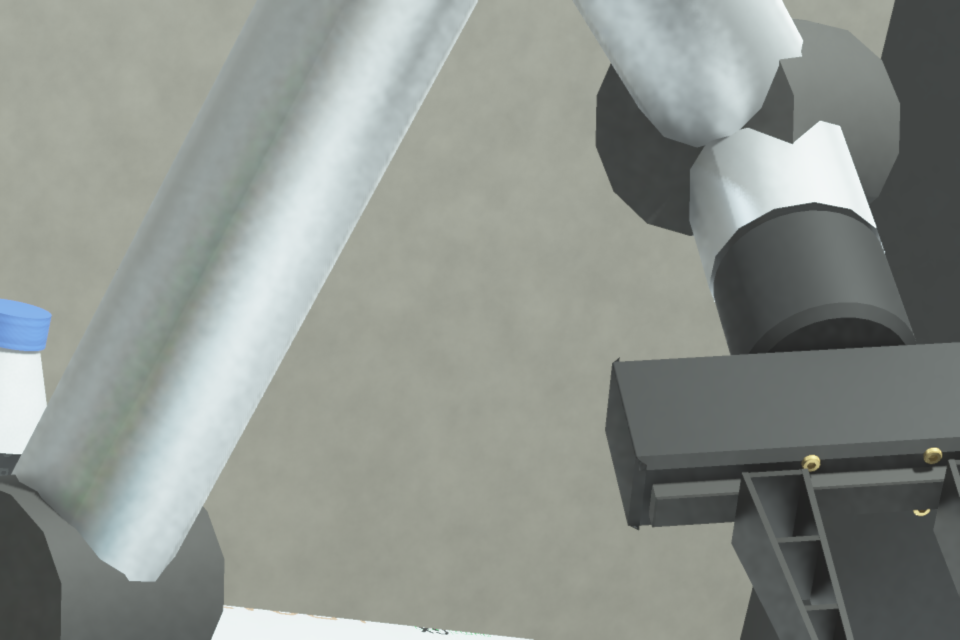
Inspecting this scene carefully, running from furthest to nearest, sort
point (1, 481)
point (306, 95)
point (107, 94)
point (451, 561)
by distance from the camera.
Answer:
point (451, 561)
point (107, 94)
point (1, 481)
point (306, 95)

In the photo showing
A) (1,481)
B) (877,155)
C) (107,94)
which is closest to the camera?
(1,481)

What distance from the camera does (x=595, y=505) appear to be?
3.88 m

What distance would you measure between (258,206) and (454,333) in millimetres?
2926

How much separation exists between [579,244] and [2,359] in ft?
8.64

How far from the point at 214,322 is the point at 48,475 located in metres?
0.07

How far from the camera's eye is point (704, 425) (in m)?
0.83

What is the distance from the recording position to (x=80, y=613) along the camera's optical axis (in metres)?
0.86

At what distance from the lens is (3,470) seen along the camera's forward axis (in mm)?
1176

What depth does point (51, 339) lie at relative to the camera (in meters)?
3.57

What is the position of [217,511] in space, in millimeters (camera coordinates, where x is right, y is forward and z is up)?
(-318, 3698, -232)

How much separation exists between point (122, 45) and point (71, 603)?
2.71m

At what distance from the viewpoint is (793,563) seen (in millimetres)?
808

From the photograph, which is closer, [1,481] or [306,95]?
[306,95]

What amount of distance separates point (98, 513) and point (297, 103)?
0.13 meters

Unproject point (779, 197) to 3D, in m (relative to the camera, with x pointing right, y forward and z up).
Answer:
(0.087, 0.887, 0.036)

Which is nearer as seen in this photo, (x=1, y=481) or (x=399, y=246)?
(x=1, y=481)

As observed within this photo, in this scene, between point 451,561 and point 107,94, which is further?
point 451,561

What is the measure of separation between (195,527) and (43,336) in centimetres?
29.2

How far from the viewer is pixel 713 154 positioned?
0.91 m

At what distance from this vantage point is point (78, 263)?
11.688 ft

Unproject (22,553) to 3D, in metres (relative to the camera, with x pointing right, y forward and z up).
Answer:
(-0.128, 0.856, -0.065)

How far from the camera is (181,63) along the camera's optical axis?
354.9cm
